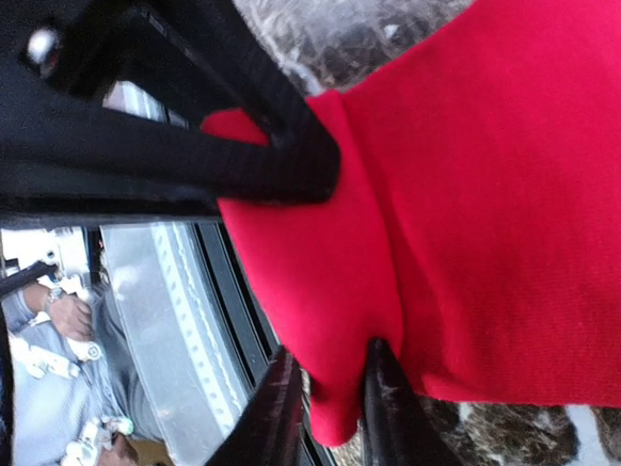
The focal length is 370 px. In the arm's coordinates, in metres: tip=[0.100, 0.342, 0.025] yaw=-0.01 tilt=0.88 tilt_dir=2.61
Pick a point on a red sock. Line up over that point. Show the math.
Red sock: at (496, 235)
Going straight down, the gripper lands at: (335, 360)
Gap right in the image ≈ 0.027 m
Gap up in the image ≈ 0.031 m
Image right, in the arm's axes = (cos(yaw), sin(yaw)) = (cos(-0.01), sin(-0.01)) = (1.000, -0.010)
Image up, in the arm's axes = (-sin(yaw), cos(yaw)) = (0.010, 1.000)
Move = gap right × image right + gap up × image up = 0.027 × (1.000, -0.010) + 0.031 × (0.010, 1.000) = (0.027, 0.031) m
Target = tip + move = (0.100, 0.342) + (0.027, 0.031) = (0.127, 0.373) m
Length of the move = √(0.027² + 0.031²) = 0.041 m
Lined up before moving (within 0.02 m)? 0.041 ≥ 0.02, so no
